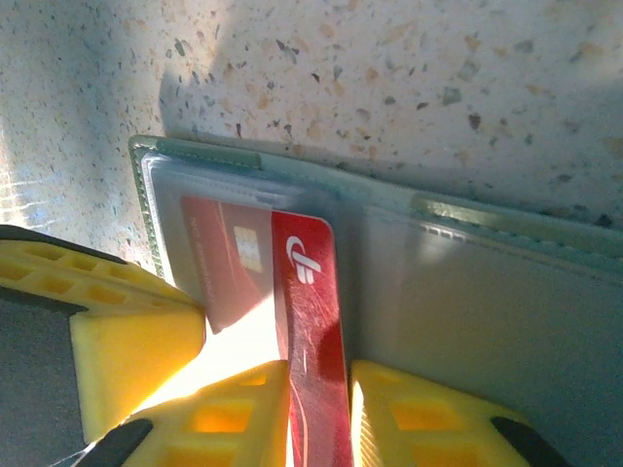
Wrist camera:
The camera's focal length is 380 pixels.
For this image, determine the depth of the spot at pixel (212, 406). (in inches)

In camera coordinates, the spot at pixel (212, 406) has a depth of 2.8 inches.

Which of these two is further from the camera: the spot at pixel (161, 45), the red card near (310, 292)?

Between the red card near (310, 292) and the spot at pixel (161, 45), the one that lies farther from the camera is the spot at pixel (161, 45).

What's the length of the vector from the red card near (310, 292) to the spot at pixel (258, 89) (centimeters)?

The estimated distance from the spot at pixel (258, 89) to the red card near (310, 292) is 4.9 centimeters.

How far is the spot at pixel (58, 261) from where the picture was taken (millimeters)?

Seen from the camera, the spot at pixel (58, 261) lies at a depth of 111 millimeters.

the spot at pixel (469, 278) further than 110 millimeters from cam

no

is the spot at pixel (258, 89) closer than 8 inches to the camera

yes

